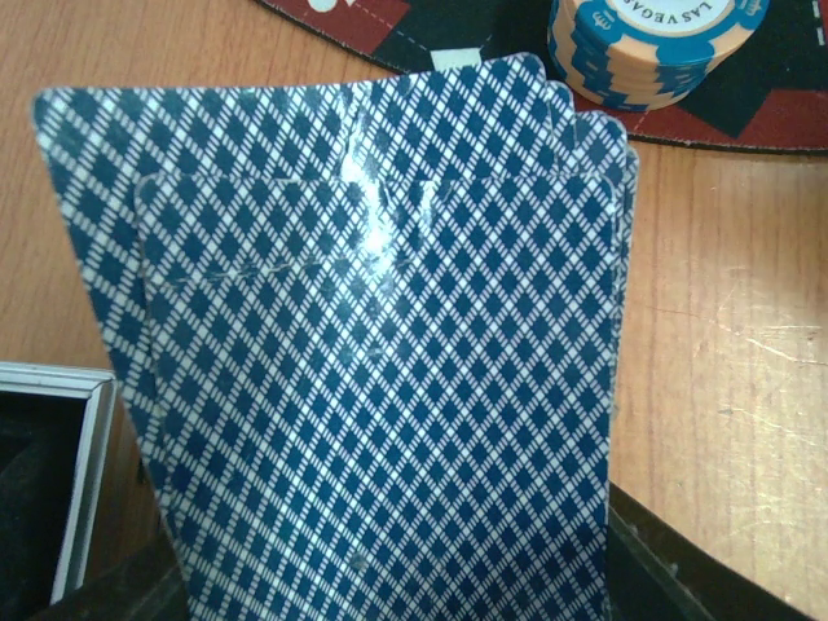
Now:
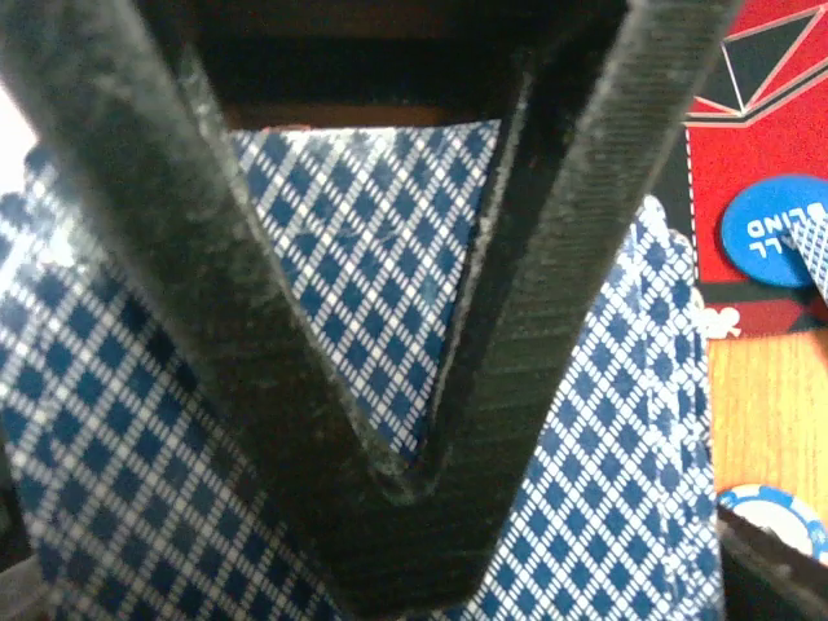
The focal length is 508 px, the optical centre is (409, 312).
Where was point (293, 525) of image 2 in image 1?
moved
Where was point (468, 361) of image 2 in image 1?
moved
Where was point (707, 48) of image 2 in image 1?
out of view
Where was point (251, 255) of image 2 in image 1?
moved
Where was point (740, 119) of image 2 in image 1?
out of view
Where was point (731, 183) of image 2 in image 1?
out of view
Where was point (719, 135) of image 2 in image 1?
out of view
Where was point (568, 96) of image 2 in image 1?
moved
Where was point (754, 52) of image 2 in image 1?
out of view
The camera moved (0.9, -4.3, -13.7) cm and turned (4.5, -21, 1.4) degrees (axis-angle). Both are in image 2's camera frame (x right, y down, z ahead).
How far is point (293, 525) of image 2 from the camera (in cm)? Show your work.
Same point in image 1: it moved, so can't triangulate
Depth by eye ≈ 4.8 cm
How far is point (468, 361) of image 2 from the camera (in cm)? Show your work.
Same point in image 1: it moved, so can't triangulate
Depth by eye ≈ 4.9 cm
